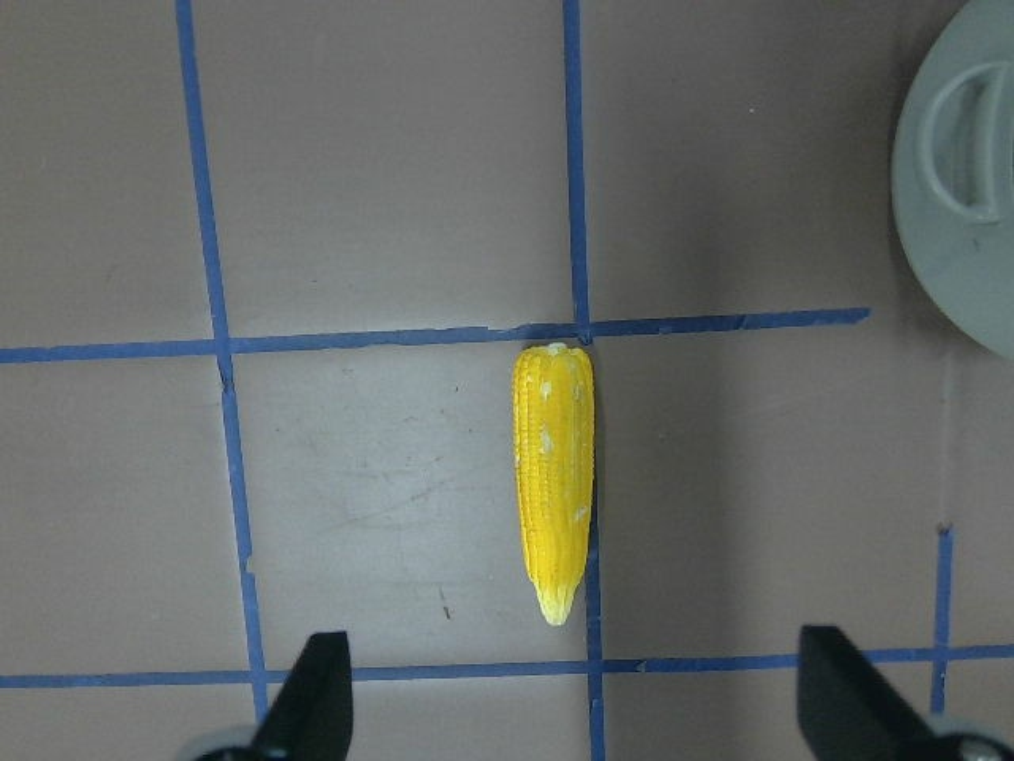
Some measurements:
<question>Not the length, the width: how wide is the corn? Round it. Tell me briefly.</question>
<answer>Around 5 centimeters, I'd say.</answer>
<question>What's the end-to-end length of the corn? Round it. Tell me briefly.</question>
<answer>Best guess, 18 centimeters.</answer>
